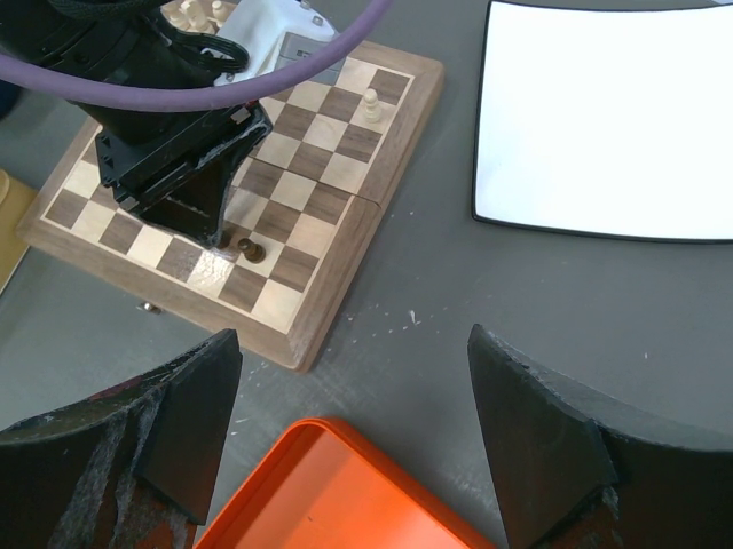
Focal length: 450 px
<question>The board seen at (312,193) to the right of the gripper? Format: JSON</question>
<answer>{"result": false}</answer>
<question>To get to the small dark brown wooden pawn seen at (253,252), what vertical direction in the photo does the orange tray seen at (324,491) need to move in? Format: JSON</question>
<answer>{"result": "up"}</answer>
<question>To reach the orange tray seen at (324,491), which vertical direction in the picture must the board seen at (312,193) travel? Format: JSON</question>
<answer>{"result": "down"}</answer>
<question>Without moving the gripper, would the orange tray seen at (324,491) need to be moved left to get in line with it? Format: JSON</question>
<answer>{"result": false}</answer>
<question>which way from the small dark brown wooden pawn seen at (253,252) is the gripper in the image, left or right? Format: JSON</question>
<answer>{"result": "right"}</answer>
